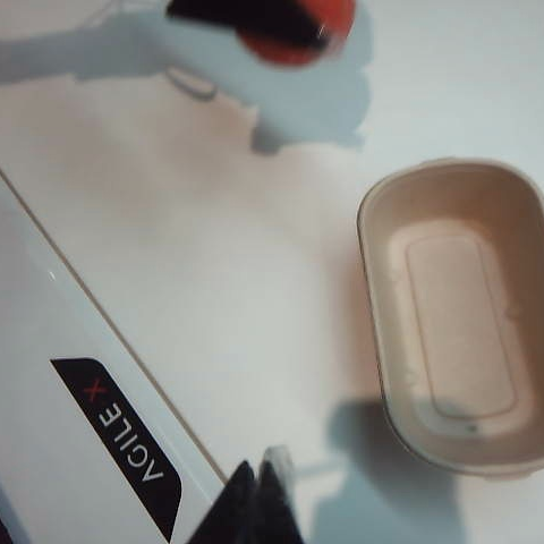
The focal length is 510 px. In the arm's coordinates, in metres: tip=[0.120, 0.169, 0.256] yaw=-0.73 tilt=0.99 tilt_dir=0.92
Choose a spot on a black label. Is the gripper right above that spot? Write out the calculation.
Black label: at (128, 441)
Going straight down, the gripper lands at: (345, 501)
Gap right in the picture ≈ -0.142 m
Gap up in the picture ≈ 0.034 m
Picture right, in the arm's axes = (cos(yaw), sin(yaw)) = (cos(-0.73), sin(-0.73)) = (0.745, -0.667)
Picture up, in the arm's axes = (-sin(yaw), cos(yaw)) = (0.667, 0.745)
Move = gap right * picture right + gap up * picture up = -0.142 * (0.745, -0.667) + 0.034 * (0.667, 0.745) = (-0.083, 0.120) m
Target = tip + move = (0.120, 0.169) + (-0.083, 0.120) = (0.037, 0.289) m
Distance to move = sqrt((-0.083)^2 + 0.120^2) = 0.146 m
Lined up (within 0.02 m)? 0.146 >= 0.02, so no
